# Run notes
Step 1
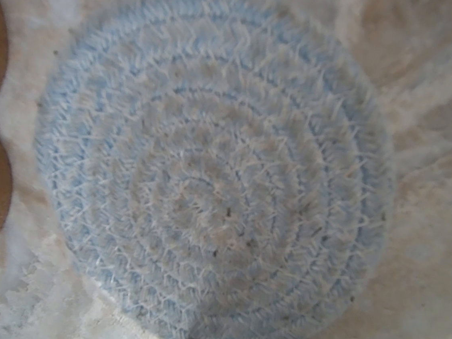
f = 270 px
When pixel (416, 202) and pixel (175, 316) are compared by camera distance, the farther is pixel (175, 316).
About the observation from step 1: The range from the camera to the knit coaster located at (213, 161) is 3.3 inches.
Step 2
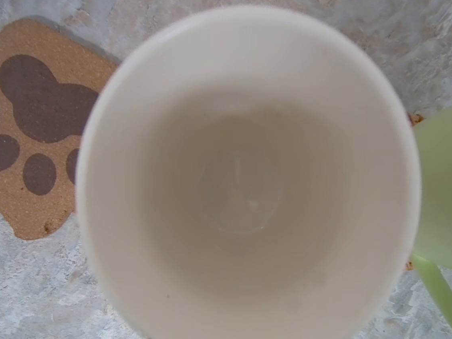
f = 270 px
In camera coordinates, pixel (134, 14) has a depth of 8.3 inches.
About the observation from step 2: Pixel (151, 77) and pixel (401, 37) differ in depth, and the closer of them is pixel (151, 77).
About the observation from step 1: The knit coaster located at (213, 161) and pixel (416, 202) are 2.4 inches apart.
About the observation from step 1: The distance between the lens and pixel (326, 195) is 3.0 inches.
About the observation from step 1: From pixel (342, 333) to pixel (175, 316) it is 2.3 inches.
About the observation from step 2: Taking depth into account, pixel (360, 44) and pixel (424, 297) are 7.3 inches apart.
